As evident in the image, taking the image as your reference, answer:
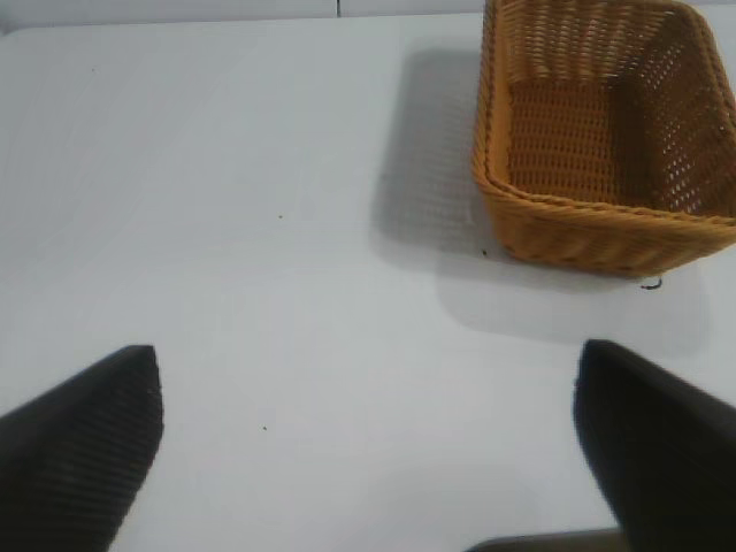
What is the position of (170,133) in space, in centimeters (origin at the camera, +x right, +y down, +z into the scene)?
(-16.7, -10.4, 48.8)

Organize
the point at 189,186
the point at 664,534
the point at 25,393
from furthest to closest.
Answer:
1. the point at 189,186
2. the point at 25,393
3. the point at 664,534

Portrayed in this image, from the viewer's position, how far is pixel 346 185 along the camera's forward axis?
0.454 meters

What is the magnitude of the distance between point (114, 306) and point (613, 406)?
342mm

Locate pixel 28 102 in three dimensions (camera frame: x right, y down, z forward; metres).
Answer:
(-0.295, -0.134, 0.510)

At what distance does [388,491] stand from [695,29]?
1.286 feet

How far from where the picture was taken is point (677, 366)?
366mm

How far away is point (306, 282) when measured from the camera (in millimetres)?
394

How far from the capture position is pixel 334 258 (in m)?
0.408

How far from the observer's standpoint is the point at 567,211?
0.334 metres

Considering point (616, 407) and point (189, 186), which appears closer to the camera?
point (616, 407)

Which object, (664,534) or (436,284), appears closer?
(664,534)

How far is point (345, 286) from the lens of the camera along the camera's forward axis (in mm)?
393

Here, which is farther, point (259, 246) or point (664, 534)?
point (259, 246)

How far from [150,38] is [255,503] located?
0.459 meters

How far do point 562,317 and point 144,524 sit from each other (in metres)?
0.267

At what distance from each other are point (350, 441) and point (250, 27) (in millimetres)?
439

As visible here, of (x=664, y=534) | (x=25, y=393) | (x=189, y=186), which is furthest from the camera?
(x=189, y=186)

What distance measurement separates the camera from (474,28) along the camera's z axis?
0.601m

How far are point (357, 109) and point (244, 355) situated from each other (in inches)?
9.89

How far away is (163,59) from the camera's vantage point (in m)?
0.555

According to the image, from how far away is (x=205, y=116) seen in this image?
0.503 meters

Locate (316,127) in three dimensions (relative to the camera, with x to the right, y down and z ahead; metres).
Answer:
(-0.049, -0.112, 0.497)
